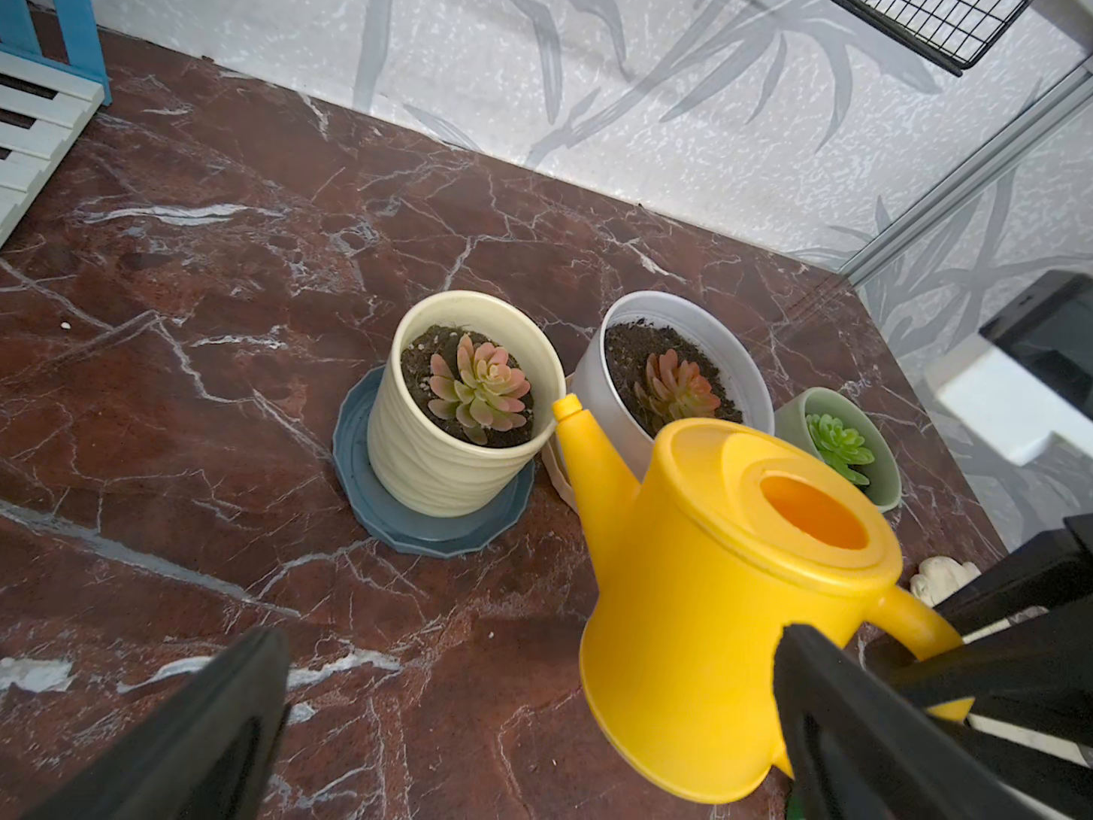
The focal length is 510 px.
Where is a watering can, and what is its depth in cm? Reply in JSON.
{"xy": [747, 545], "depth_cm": 16.9}
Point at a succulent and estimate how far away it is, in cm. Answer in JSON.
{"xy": [842, 448], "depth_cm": 41.0}
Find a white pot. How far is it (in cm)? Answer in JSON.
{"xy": [441, 473], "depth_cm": 27.0}
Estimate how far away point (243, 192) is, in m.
0.404
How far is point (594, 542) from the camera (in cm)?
25.3
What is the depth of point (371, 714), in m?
0.262
